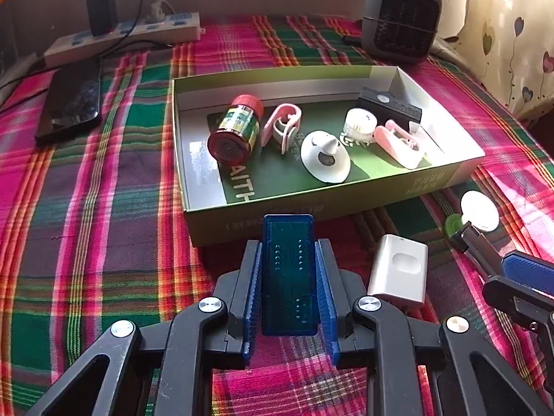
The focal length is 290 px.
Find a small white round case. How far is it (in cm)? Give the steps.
Pixel: (360, 123)
Edge pixels: (344, 121), (374, 129)
Size in pixels = sqrt((374 - 344)^2 + (129 - 121)^2) = 31 px
Actual size: about 2.6 cm
Distance = focal length * actual size / size in pixels = 290 * 2.6 / 31 = 24.3 cm
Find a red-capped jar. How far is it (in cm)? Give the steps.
Pixel: (237, 133)
Edge pixels: (221, 121), (257, 139)
Size in pixels = sqrt((257 - 221)^2 + (139 - 121)^2) = 40 px
Actual size: about 2.8 cm
Distance = focal length * actual size / size in pixels = 290 * 2.8 / 40 = 20.3 cm
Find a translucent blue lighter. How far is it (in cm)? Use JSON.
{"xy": [289, 273], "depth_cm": 11.4}
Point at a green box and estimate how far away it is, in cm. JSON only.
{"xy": [334, 204], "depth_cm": 17.5}
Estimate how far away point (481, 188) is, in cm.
22.8
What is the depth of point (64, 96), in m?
0.245
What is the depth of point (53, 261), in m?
0.140
